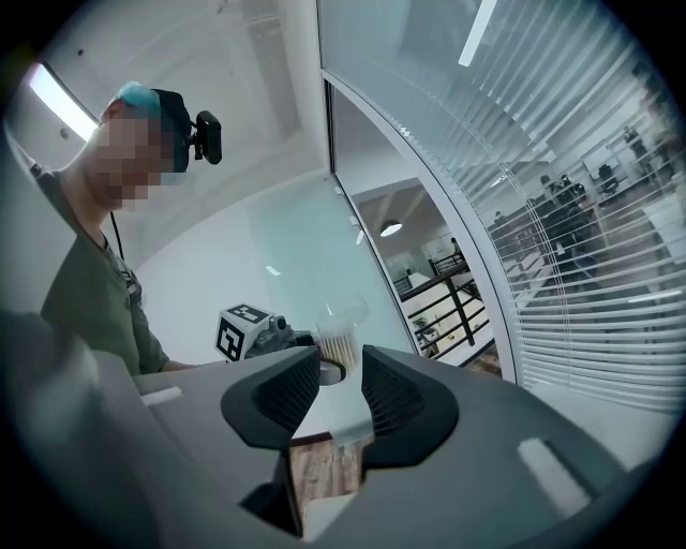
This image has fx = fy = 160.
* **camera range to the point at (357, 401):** 1.1m
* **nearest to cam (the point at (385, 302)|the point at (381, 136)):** The point at (385, 302)
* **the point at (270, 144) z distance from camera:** 1.6m
